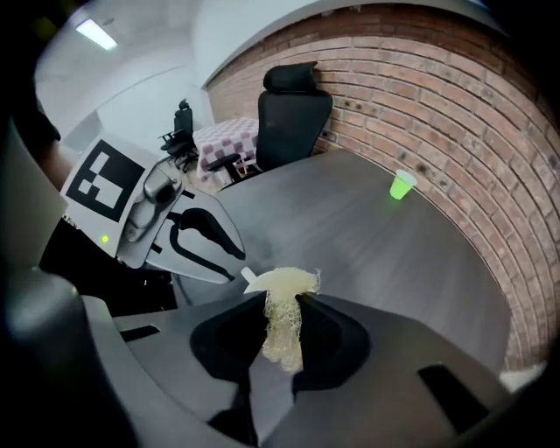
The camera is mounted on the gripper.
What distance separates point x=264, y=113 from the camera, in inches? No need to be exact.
28 inches
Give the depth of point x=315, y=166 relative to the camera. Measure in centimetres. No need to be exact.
49 centimetres
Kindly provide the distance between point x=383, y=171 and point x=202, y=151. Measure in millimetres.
1045 millimetres
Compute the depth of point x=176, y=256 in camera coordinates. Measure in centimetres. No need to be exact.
12 centimetres
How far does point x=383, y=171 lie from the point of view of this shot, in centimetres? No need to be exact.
48 centimetres
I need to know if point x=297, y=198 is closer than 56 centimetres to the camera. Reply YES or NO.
YES
